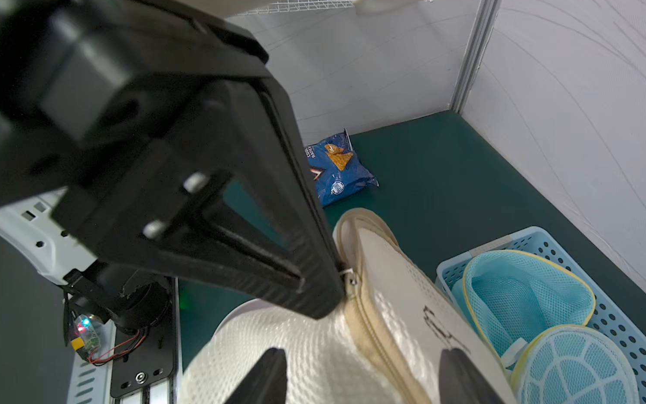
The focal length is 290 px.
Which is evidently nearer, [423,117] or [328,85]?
[328,85]

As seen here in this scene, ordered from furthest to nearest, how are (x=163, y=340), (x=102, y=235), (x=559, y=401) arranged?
(x=163, y=340), (x=559, y=401), (x=102, y=235)

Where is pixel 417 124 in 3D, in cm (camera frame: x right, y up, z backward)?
(26.9, 20.3, -78.9)

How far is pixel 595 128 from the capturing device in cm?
50.1

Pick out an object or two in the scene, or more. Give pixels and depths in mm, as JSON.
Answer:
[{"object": "blue chip packet", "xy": [338, 167], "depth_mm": 596}]

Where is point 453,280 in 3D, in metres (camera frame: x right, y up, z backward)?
(0.203, -0.113, -0.431)

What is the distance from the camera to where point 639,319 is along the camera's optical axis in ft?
1.419

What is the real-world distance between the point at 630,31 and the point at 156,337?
0.865 m

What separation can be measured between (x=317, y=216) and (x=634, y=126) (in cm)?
65.4

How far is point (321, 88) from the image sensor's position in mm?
650

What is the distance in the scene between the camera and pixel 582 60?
1.648 ft

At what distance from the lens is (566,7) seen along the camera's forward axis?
0.509 m

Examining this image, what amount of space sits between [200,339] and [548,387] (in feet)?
1.525

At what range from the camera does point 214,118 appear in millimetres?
79

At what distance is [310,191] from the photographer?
10.4cm

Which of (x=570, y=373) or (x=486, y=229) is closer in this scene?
(x=570, y=373)

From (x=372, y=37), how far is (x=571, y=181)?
513 mm

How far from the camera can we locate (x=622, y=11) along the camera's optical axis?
43.0 centimetres
